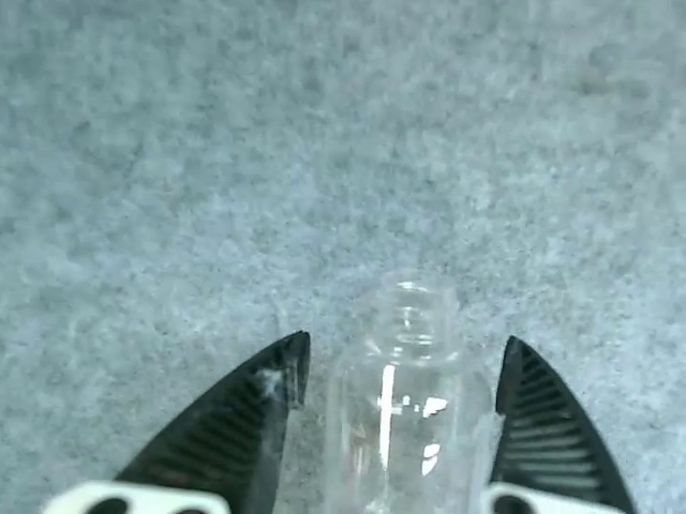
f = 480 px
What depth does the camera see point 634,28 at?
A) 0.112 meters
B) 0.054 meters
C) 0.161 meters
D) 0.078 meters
A
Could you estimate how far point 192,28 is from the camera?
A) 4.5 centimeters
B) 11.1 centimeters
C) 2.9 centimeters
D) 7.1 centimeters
B
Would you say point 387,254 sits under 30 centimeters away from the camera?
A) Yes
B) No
A
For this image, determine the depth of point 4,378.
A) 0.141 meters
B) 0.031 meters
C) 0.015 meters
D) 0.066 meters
A
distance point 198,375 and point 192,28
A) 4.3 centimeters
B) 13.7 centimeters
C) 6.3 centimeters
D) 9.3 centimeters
D
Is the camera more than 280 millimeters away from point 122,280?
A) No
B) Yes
A
